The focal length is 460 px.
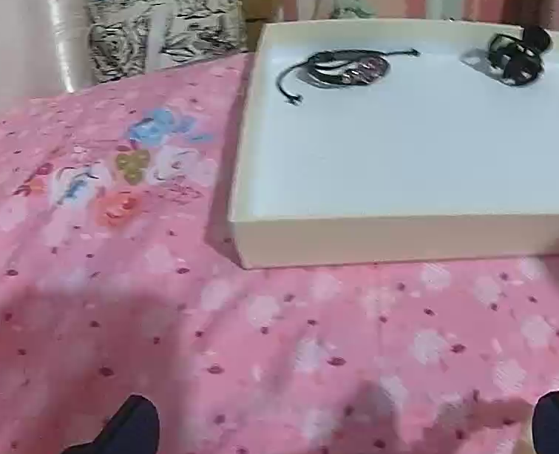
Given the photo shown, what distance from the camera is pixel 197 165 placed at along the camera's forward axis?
0.282 metres

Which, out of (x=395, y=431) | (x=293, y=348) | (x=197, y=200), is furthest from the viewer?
(x=197, y=200)

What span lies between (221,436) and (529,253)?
16.9 cm

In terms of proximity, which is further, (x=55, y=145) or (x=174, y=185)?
(x=55, y=145)

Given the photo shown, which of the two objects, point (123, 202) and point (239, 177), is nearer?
point (239, 177)

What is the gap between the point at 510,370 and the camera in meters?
0.166

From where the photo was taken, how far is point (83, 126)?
0.331 meters

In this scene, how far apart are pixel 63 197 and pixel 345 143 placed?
0.571 feet

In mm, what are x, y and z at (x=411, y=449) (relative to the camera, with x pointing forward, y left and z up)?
(150, -47, -82)

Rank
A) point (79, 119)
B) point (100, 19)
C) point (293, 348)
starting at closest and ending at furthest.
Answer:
point (293, 348) < point (79, 119) < point (100, 19)

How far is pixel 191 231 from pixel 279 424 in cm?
11.6

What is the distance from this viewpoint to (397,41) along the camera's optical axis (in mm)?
363

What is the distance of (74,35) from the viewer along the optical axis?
0.446 m

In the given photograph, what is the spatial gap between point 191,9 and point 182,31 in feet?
0.109

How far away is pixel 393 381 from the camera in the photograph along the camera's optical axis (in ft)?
0.562

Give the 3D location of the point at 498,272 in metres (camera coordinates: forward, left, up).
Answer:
(0.203, -0.105, -0.021)

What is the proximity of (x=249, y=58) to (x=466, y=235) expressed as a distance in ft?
0.861

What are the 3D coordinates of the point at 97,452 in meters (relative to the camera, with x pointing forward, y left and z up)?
(0.079, 0.038, -0.043)

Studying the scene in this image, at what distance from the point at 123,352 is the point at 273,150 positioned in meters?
0.154

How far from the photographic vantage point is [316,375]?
17.8 cm

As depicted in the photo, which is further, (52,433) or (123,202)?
(123,202)

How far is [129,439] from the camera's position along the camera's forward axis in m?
0.089

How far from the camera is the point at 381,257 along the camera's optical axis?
211 mm
